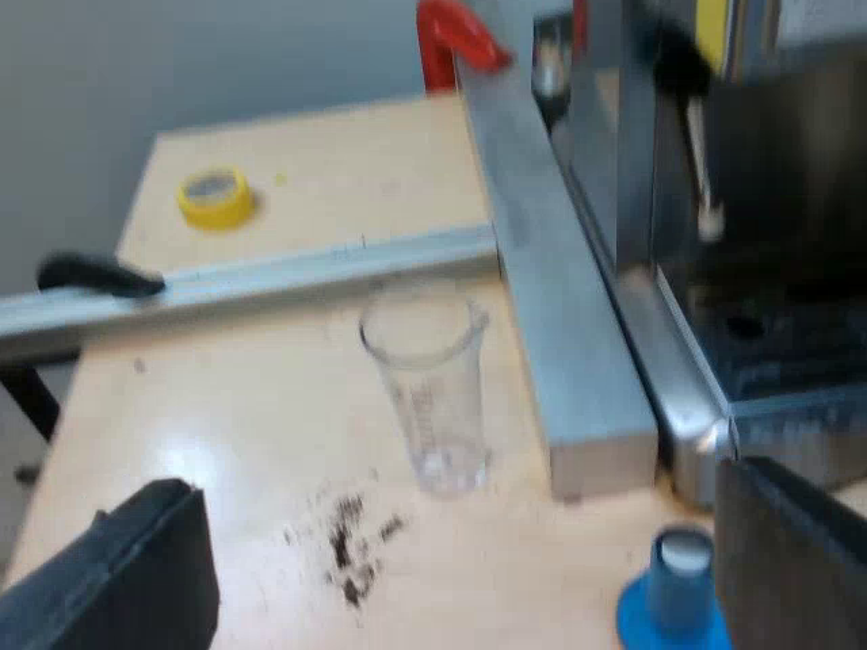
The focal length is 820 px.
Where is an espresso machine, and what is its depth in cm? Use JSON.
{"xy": [711, 161], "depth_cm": 40.8}
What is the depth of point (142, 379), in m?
0.518
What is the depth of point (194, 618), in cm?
10.9
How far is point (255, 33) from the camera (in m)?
0.803
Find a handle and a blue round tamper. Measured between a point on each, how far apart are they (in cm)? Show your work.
Handle: at (64, 270), depth ≈ 54.7 cm
Blue round tamper: at (667, 610), depth ≈ 32.3 cm
Difference across the image ≈ 37.1 cm
Depth difference = 54.7 − 32.3 = 22.4 cm
Distance = √(difference across the image² + depth difference²) = √(37.1² + 22.4²) = 43.3 cm
